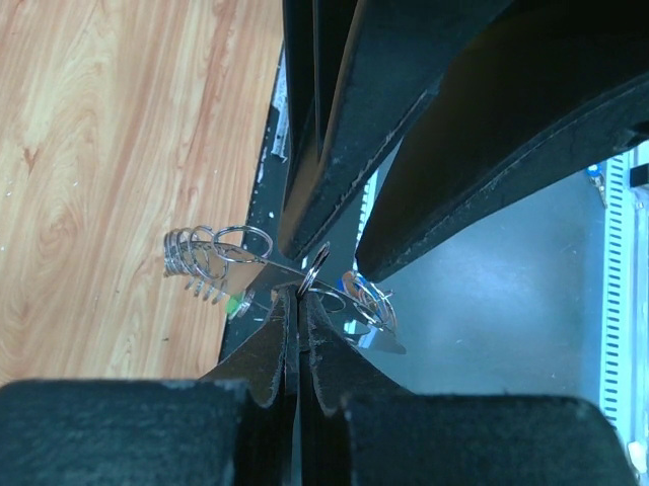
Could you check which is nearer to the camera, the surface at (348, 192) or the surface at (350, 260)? the surface at (348, 192)
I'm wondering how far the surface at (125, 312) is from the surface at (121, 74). roughly 23.1 cm
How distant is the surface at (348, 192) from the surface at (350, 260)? roughly 36.6 cm
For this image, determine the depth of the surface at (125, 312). roughly 38.6 cm
